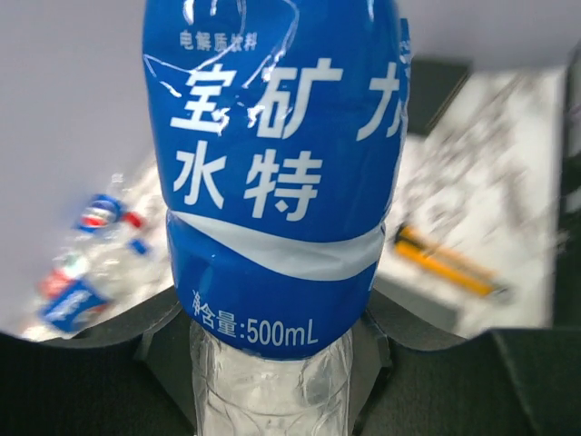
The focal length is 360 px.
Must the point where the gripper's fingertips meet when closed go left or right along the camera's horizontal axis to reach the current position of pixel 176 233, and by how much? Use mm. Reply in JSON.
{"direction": "left", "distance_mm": 17}

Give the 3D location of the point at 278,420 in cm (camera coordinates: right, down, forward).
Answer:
(-0.4, 5.4, 9.6)

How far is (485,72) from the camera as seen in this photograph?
588mm

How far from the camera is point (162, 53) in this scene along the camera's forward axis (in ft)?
0.212

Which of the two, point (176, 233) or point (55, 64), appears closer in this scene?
point (176, 233)

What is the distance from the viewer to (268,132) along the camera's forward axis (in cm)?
6.0

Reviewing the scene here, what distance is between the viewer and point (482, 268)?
16.03 inches

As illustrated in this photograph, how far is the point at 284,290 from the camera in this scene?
0.223 ft

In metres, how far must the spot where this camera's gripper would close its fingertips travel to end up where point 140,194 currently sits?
0.597

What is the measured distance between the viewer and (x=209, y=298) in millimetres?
72

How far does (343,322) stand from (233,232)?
3.0cm

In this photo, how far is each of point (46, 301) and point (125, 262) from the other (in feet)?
0.484

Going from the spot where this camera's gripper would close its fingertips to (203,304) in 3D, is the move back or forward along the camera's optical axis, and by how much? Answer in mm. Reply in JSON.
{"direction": "back", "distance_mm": 75}

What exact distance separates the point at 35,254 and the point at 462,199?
0.698 meters

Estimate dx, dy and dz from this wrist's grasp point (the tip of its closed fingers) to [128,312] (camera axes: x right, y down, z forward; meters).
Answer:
(-0.036, 0.004, -0.058)

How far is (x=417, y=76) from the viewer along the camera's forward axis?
0.606 meters

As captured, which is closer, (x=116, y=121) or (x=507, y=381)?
(x=507, y=381)

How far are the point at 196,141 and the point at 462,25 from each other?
629 millimetres

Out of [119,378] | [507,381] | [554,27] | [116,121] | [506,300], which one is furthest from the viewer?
[116,121]

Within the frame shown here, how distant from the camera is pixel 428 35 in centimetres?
57.8

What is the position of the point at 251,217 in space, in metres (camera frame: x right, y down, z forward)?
(-0.008, -0.001, 0.064)

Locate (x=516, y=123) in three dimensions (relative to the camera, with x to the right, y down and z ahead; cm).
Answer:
(32.9, -14.6, 51.8)

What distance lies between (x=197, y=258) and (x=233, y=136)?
25mm

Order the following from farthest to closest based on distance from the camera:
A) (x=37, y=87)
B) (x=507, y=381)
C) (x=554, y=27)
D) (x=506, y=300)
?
(x=37, y=87)
(x=554, y=27)
(x=506, y=300)
(x=507, y=381)

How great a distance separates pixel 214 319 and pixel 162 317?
0.020 meters

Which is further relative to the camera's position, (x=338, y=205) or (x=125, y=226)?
(x=125, y=226)

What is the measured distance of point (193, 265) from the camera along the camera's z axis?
7.2 centimetres
